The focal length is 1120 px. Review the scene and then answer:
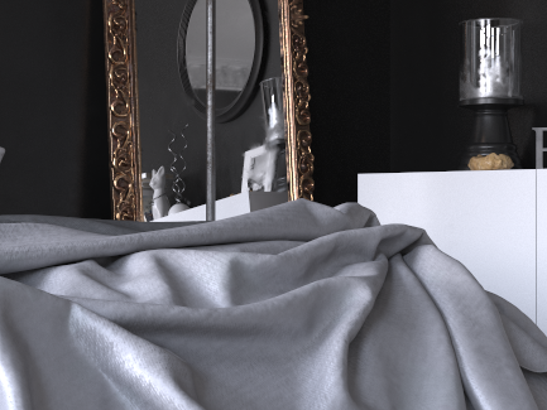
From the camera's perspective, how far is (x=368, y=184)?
4503mm

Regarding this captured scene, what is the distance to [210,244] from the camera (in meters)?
1.93

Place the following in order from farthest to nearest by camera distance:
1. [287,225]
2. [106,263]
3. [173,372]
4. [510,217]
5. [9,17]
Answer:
[9,17], [510,217], [287,225], [106,263], [173,372]

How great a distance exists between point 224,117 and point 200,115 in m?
0.12

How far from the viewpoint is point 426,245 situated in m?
2.00

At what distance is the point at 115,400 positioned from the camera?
1.46 meters

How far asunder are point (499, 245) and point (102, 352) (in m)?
2.67

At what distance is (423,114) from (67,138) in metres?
1.71

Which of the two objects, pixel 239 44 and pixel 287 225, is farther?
pixel 239 44

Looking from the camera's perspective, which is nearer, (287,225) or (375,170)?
(287,225)

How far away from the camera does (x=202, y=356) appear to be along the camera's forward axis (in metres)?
1.59

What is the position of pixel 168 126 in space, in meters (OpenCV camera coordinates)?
(-0.42, -0.32, 4.51)

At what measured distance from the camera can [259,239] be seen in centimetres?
202

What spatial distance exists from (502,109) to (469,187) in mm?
638

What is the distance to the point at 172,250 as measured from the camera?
179cm

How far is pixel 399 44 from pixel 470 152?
95 centimetres

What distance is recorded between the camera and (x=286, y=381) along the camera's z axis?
63.4 inches

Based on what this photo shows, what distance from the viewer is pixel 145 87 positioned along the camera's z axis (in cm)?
446

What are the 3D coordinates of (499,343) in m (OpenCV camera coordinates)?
(0.36, 0.22, 1.79)

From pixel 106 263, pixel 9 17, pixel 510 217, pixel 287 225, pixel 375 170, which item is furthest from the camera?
pixel 375 170

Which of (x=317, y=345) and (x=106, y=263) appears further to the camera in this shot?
(x=106, y=263)

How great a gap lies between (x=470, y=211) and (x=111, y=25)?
5.11 ft

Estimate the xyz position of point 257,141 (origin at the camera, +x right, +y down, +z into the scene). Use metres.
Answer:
(-0.07, -0.27, 4.76)
